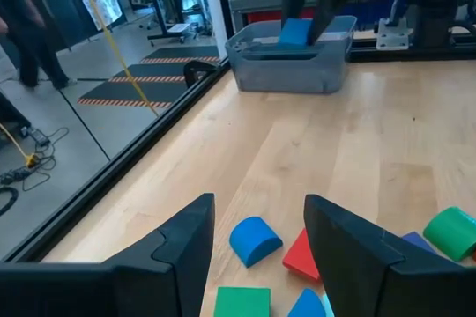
Measure the width of the blue half-round block at (x=254, y=239) from the image. [centimetres] Format: JSON -> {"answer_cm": 3.6}
The green block at (x=244, y=302) vs the blue half-round block at (x=254, y=239), which is nearer the lens? Format: JSON -> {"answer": "green block"}
How far are the blue half-round block at (x=254, y=239) and the green cylinder at (x=456, y=232) from each other? [centimetres] Format: JSON -> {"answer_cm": 15.3}
